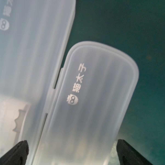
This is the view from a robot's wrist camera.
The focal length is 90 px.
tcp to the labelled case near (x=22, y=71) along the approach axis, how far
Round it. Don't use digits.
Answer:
three centimetres
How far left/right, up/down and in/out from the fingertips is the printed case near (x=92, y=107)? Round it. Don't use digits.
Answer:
right by two centimetres, then up by two centimetres, then forward by two centimetres
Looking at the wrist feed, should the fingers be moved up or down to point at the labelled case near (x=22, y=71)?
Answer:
up
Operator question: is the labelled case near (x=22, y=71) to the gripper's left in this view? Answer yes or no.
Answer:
yes
